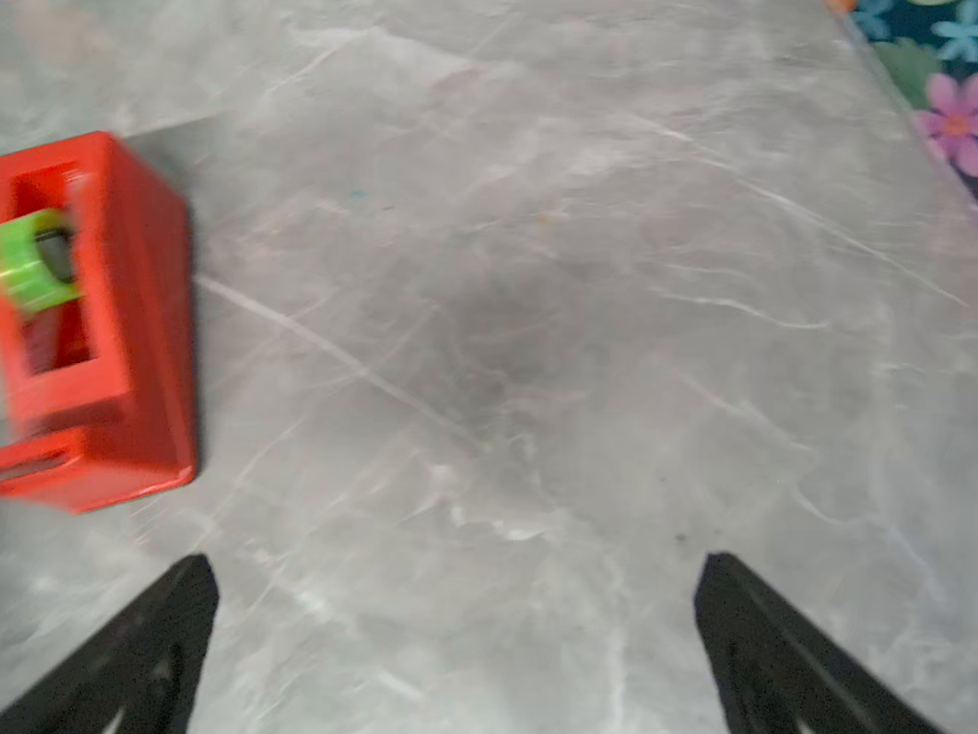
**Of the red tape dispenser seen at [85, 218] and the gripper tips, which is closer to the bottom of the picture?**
The gripper tips are closer to the bottom edge than the red tape dispenser seen at [85, 218].

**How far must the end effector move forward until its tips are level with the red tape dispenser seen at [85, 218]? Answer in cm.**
Projected onto the approach axis, the distance from the fingertips to the red tape dispenser seen at [85, 218] comes to 14.5 cm.

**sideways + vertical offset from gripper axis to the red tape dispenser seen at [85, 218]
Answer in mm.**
In the end effector's frame, pointing the fingers straight at the red tape dispenser seen at [85, 218] calls for a shift of 158 mm to the left and 21 mm up.

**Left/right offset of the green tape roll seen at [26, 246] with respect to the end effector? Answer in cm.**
Laterally, the green tape roll seen at [26, 246] lies away from the gripper tips by 17.4 cm to the left.

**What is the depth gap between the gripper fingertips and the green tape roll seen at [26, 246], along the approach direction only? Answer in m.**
To be level with the green tape roll seen at [26, 246], the gripper must still advance 0.130 m.

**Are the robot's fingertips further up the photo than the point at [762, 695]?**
Yes.

